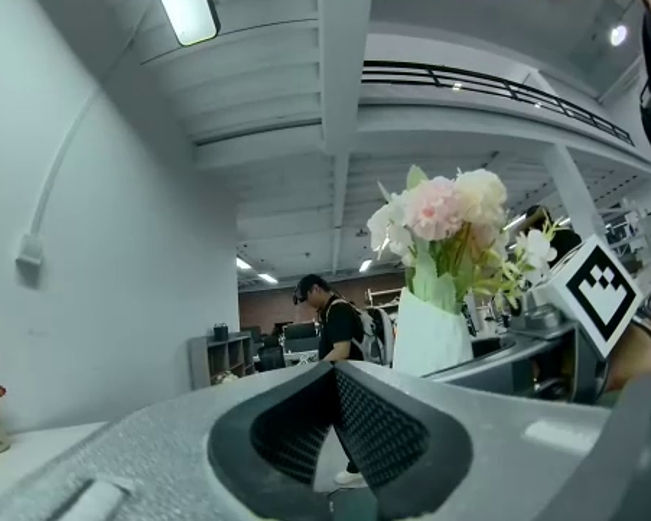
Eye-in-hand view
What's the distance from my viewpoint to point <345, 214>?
3350 millimetres, roughly.
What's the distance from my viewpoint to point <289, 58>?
1065 millimetres, roughly.
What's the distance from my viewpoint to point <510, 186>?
2903 millimetres, roughly.
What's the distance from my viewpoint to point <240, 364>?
1779 millimetres, roughly.
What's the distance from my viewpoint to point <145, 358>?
904 millimetres, roughly.
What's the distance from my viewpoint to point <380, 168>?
2334 millimetres, roughly.
